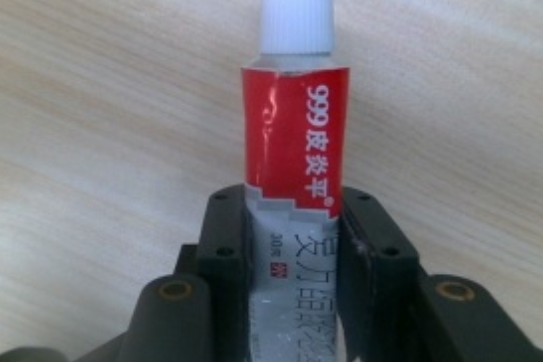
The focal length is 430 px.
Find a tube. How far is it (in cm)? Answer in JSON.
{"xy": [293, 80], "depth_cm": 7.8}
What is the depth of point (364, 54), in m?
0.112
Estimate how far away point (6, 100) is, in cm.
12.2
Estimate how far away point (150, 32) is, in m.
0.114
